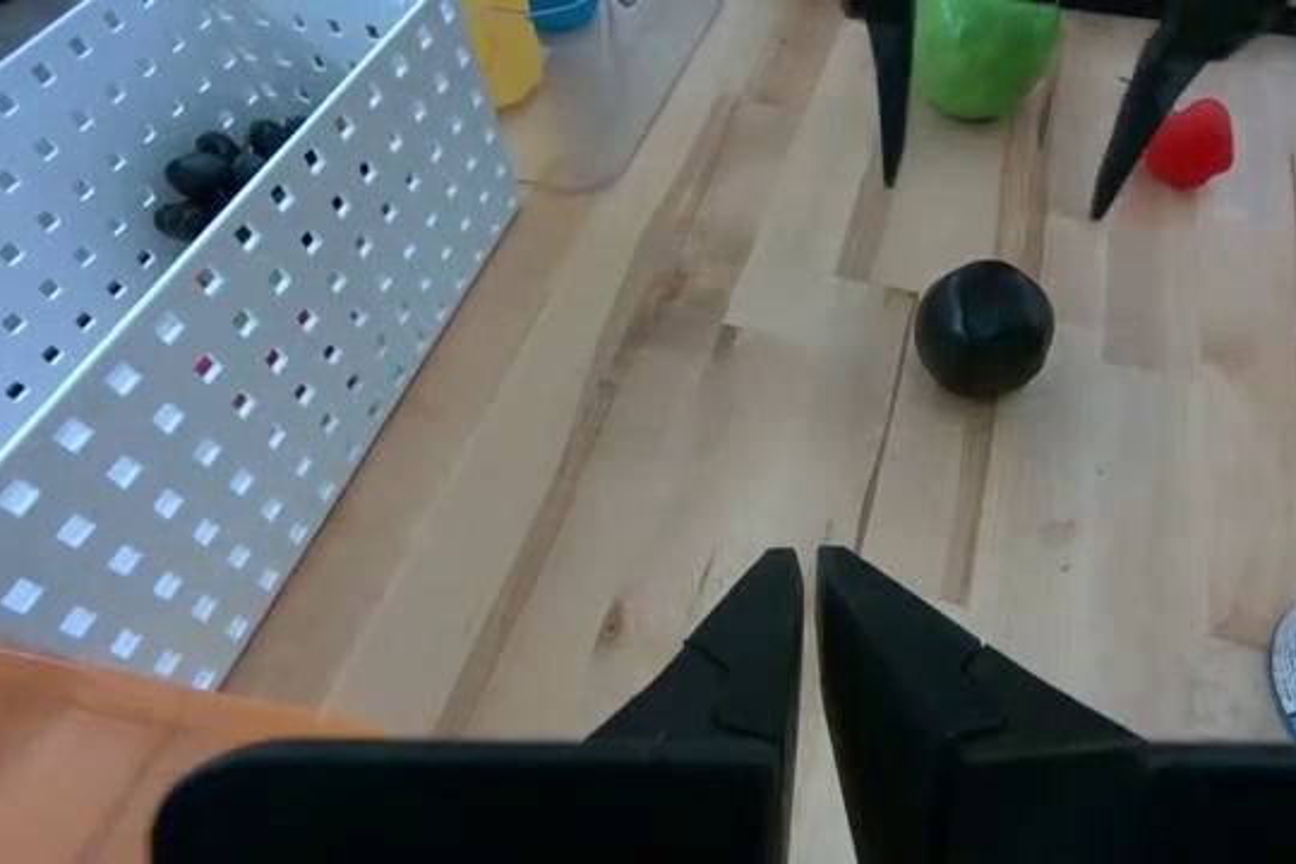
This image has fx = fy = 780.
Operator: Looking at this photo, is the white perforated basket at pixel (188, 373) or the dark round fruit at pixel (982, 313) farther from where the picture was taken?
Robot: I'd go with the dark round fruit.
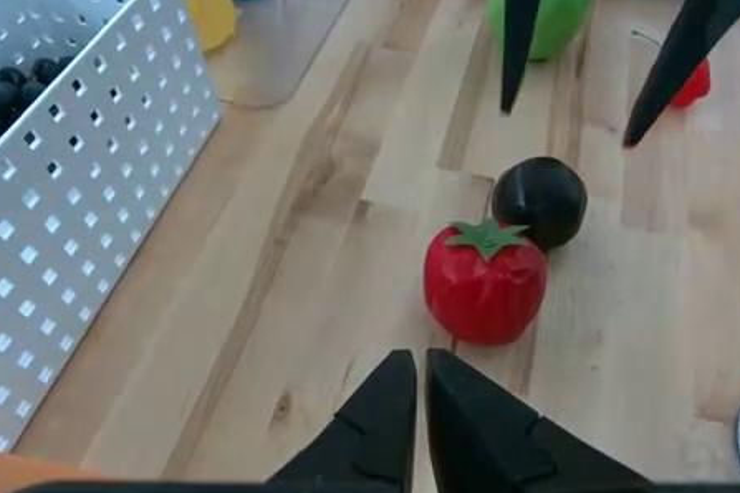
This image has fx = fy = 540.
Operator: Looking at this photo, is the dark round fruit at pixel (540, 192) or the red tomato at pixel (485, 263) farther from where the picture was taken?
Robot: I'd go with the dark round fruit.
